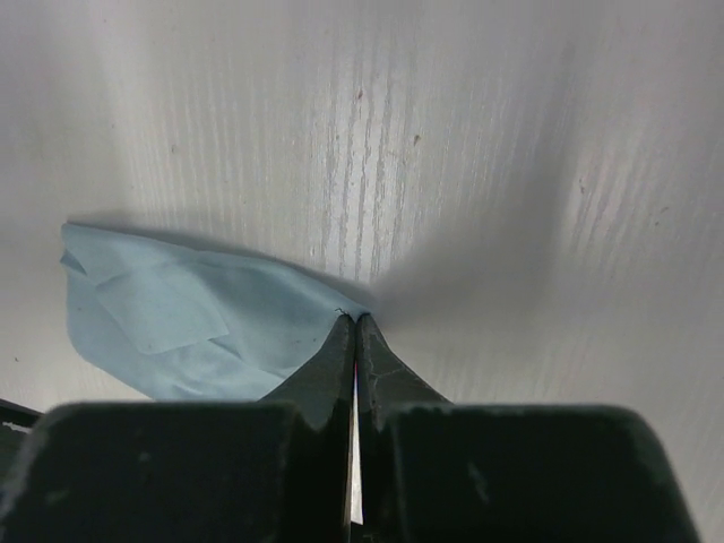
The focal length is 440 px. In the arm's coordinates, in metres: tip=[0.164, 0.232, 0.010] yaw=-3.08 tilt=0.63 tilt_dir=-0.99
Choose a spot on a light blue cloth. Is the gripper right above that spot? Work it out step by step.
Light blue cloth: at (184, 322)
Where the gripper would land: (358, 320)
Gap right in the image ~ -0.073 m
Gap up in the image ~ -0.014 m
Image right, in the arm's axes = (cos(yaw), sin(yaw)) = (cos(-3.08), sin(-3.08)) = (-0.998, -0.062)
Image up, in the arm's axes = (-sin(yaw), cos(yaw)) = (0.062, -0.998)
Move = gap right * image right + gap up * image up = -0.073 * (-0.998, -0.062) + (-0.014) * (0.062, -0.998) = (0.072, 0.018) m
Goal = tip + move = (0.164, 0.232) + (0.072, 0.018) = (0.236, 0.250) m
Distance to move = sqrt(0.072**2 + 0.018**2) = 0.074 m
Lined up (within 0.02 m)? 0.074 >= 0.02, so no
